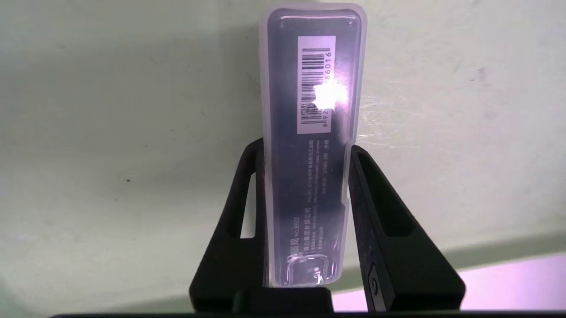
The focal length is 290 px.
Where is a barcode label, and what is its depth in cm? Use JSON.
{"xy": [315, 63], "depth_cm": 12.1}
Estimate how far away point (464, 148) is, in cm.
15.3
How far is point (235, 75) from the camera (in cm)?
12.8
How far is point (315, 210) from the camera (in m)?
0.150
